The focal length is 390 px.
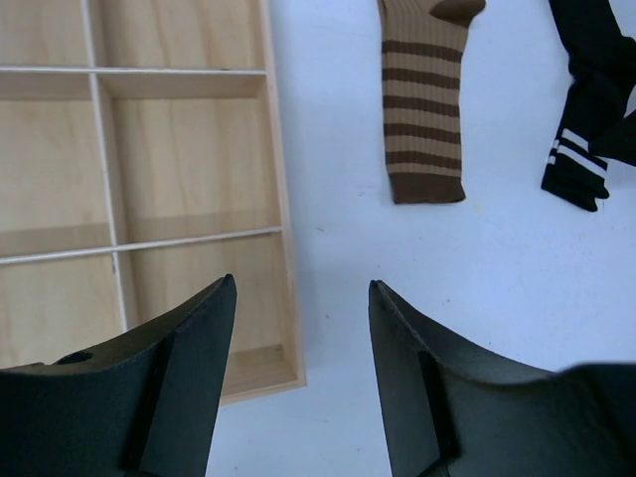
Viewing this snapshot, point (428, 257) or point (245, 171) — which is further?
point (428, 257)

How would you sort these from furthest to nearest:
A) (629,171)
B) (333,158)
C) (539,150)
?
1. (629,171)
2. (539,150)
3. (333,158)

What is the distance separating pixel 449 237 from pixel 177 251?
24.5 centimetres

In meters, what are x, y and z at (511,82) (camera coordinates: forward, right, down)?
(0.389, 0.197, -0.160)

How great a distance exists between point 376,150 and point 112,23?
0.737 feet

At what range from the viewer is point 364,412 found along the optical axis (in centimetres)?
34.9

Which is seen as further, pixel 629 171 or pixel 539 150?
pixel 629 171

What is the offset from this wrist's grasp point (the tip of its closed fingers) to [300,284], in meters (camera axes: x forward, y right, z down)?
(0.178, -0.007, 0.019)

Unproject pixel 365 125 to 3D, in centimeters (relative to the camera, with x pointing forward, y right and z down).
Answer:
(34.2, 4.3, -10.1)

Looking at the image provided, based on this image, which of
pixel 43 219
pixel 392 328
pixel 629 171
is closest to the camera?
pixel 392 328

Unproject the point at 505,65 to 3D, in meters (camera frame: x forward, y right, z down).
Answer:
(0.386, 0.189, -0.177)

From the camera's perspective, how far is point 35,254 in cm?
24.1

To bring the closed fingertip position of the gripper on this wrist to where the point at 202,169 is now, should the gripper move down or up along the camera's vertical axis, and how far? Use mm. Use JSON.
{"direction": "up", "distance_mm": 73}

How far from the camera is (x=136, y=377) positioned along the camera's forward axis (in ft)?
0.23

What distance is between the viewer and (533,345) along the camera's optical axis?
1.332ft

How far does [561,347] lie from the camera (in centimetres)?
41.9

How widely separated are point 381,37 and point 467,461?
0.36 metres

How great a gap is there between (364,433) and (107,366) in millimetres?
331

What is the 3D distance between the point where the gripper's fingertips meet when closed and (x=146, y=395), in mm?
81

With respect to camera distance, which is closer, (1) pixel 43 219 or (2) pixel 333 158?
(1) pixel 43 219

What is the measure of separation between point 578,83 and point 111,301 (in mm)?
496

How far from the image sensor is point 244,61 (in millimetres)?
305

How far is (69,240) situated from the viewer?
0.27m

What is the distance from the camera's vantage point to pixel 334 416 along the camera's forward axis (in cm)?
34.0

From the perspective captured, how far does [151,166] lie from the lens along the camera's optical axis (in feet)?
0.94

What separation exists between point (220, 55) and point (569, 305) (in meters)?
0.43

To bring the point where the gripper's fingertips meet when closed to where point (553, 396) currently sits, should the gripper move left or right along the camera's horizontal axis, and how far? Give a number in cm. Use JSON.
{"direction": "right", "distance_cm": 3.0}
